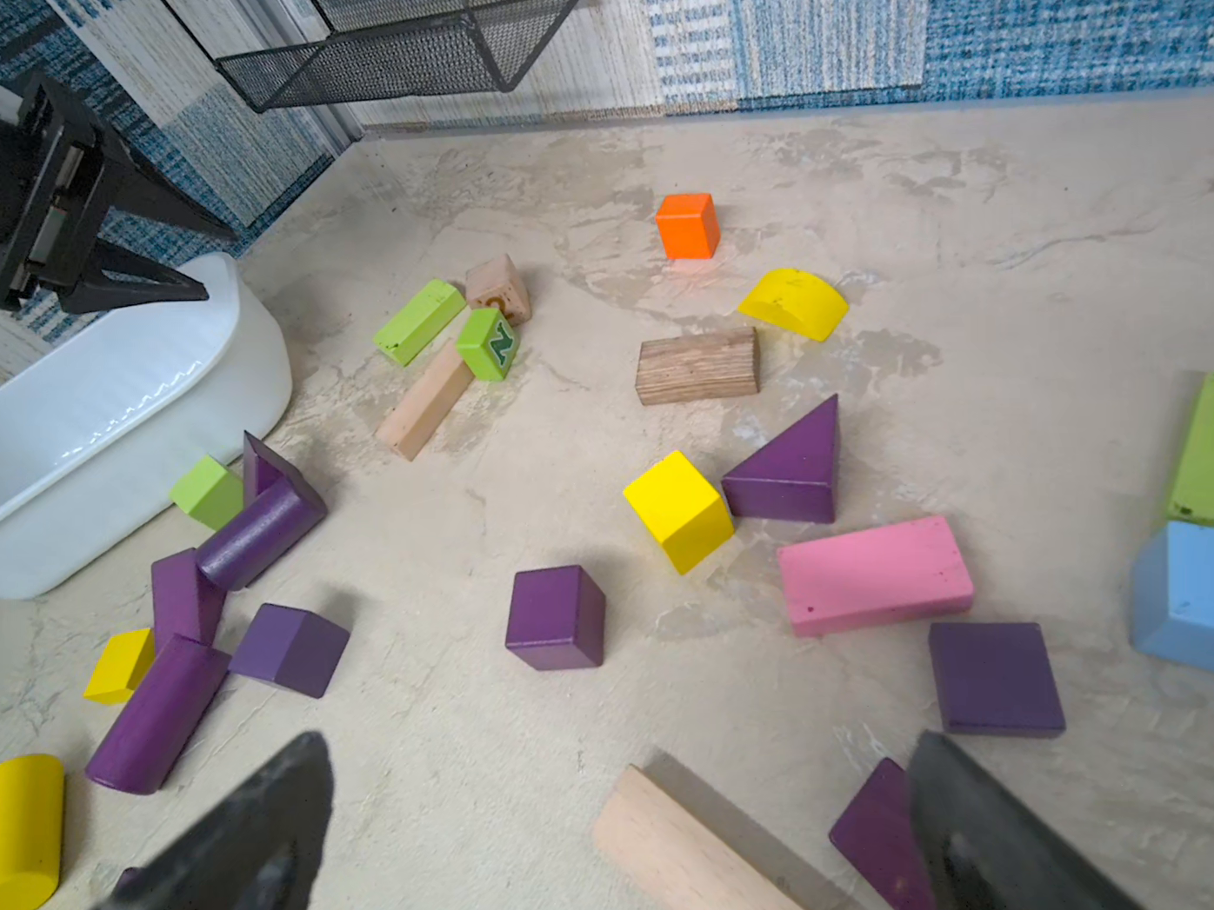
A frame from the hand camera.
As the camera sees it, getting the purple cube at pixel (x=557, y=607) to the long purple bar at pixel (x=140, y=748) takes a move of 19 cm left, 7 cm down and 4 cm forward.
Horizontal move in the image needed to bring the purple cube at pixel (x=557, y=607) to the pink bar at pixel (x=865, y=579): right.
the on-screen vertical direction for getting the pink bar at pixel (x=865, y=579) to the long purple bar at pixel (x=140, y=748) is down
